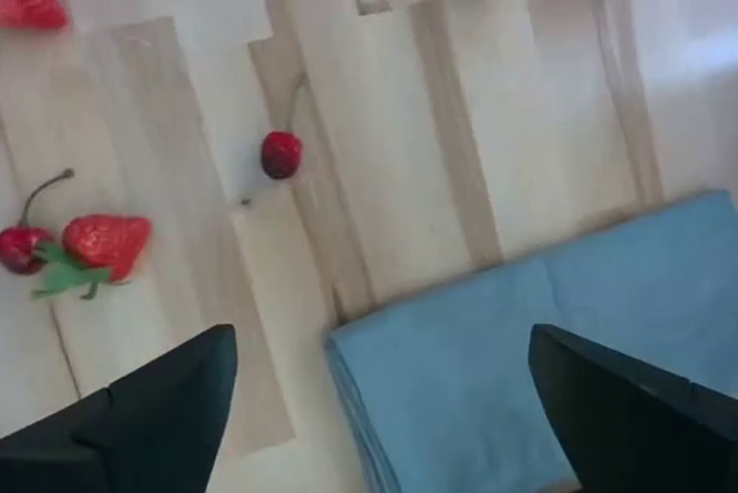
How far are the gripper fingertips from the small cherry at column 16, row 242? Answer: 186 millimeters
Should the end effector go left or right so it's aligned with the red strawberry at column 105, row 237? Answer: left
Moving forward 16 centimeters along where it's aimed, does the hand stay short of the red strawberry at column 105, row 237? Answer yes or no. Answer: no
